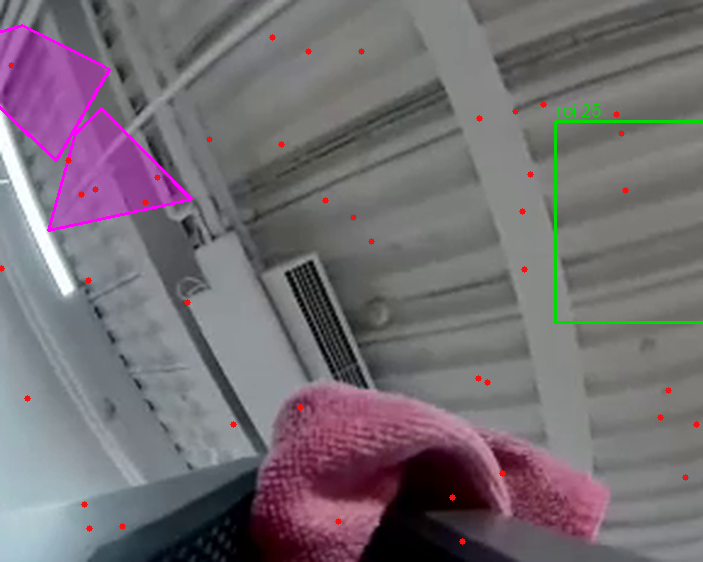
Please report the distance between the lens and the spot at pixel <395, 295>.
Approximately 5.1ft.
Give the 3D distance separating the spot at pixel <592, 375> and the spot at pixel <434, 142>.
Approximately 3.7ft.
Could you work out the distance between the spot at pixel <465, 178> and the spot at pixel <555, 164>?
Approximately 1.0ft.
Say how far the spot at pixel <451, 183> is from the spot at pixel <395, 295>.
Approximately 1.7ft.
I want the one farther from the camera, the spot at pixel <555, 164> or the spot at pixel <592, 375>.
The spot at pixel <592, 375>.
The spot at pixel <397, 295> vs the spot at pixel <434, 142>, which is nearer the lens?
The spot at pixel <434, 142>.
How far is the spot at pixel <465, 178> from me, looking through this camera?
Approximately 4.2ft.
